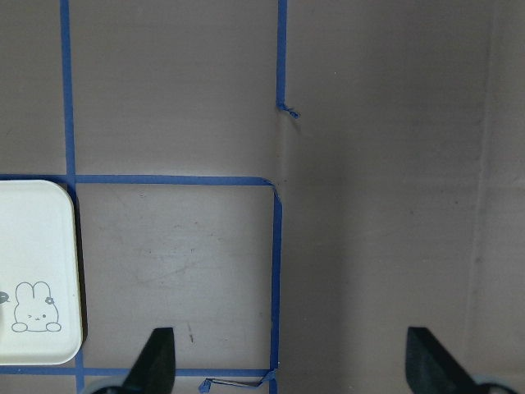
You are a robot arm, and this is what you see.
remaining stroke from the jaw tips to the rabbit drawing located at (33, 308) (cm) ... 28
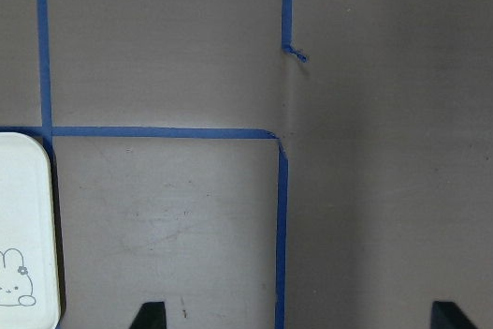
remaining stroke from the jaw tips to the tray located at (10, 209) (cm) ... 28
